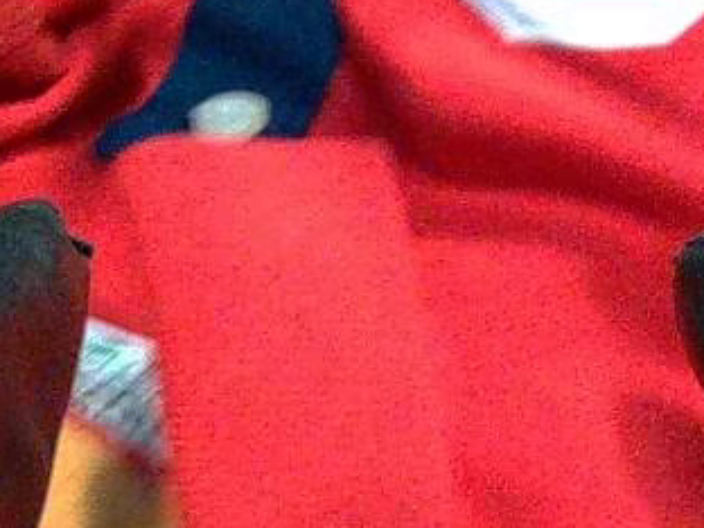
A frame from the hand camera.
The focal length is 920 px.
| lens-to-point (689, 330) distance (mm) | 100 |
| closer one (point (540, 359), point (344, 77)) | point (540, 359) |
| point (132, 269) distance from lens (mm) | 133 |
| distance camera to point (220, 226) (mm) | 130 |
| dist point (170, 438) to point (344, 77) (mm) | 74 |
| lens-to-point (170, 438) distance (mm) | 110 |
